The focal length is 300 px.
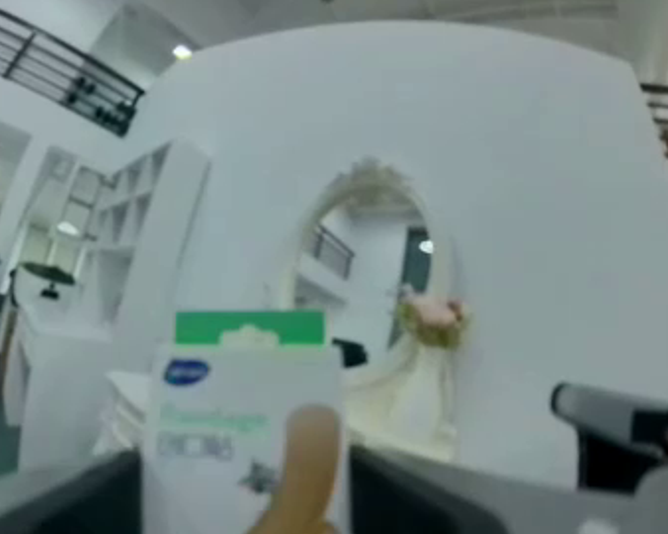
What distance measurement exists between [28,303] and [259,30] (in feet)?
17.682

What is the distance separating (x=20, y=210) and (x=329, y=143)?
293.9cm

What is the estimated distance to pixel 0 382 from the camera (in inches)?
43.44

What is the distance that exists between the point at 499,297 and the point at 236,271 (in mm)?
912

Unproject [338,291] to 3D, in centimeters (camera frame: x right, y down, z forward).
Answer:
(1.6, 7.4, 91.6)

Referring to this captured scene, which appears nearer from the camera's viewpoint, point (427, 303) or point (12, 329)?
point (427, 303)

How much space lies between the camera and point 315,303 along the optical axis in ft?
3.079

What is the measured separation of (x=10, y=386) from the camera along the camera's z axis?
0.999 m

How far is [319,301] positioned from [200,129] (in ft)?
5.175

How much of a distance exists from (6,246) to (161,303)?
2.204 m

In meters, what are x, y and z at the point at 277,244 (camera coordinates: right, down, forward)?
(-0.208, -0.088, 1.117)

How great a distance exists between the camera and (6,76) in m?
1.600

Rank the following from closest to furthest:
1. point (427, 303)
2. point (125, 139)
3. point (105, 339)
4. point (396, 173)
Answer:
point (427, 303) → point (396, 173) → point (105, 339) → point (125, 139)

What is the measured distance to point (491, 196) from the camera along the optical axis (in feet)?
2.760

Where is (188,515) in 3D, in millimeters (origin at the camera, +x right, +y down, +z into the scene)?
(-34, 66, 56)

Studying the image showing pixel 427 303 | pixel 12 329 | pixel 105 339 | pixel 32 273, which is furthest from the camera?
pixel 32 273

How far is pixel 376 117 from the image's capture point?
3.668 ft

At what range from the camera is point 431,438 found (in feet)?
1.915

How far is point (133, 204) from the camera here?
138.2 centimetres

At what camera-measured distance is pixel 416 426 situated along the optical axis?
1.900 ft

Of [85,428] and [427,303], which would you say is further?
[85,428]

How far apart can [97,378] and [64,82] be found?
3495 millimetres

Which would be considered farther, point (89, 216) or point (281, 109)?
point (89, 216)
